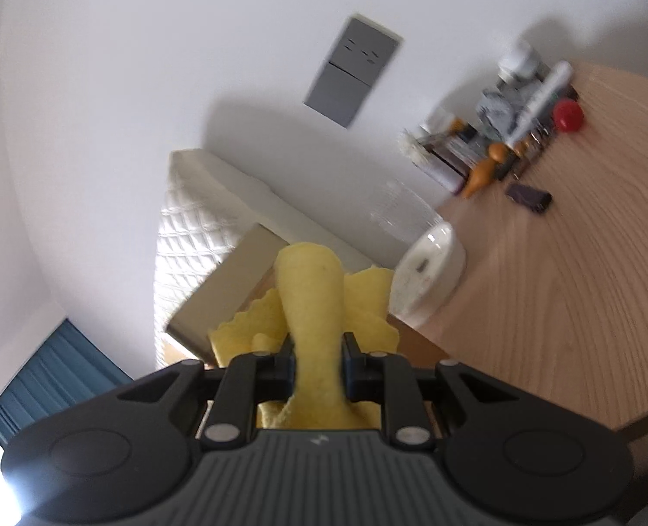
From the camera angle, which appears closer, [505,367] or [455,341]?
[505,367]

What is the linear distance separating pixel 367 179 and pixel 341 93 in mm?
165

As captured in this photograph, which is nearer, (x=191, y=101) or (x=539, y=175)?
(x=539, y=175)

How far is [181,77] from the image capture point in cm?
56.3

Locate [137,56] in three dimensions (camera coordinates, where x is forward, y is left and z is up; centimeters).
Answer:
(55.4, 43.8, 49.1)

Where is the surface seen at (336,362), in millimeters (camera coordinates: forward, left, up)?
(110, -4, -35)

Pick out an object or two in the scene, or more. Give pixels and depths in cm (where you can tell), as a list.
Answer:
- yellow cloth (312, 296): 12.8 cm
- clear glass (403, 214)
- tin (221, 296): 18.4 cm
- wooden table (563, 266): 16.5 cm
- white bowl (429, 279)

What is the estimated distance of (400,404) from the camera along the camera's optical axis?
0.07m

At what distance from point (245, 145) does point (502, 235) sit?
20.72 inches

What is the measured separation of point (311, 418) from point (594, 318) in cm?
14.4

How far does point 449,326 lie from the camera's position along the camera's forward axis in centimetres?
26.7

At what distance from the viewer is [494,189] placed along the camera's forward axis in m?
0.35

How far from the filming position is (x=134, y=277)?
44.14 inches

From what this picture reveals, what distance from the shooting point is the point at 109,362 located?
2378mm

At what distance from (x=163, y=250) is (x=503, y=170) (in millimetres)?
745

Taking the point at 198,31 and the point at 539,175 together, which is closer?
the point at 539,175

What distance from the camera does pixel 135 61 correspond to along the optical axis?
1.849 feet

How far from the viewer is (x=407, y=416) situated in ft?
0.20
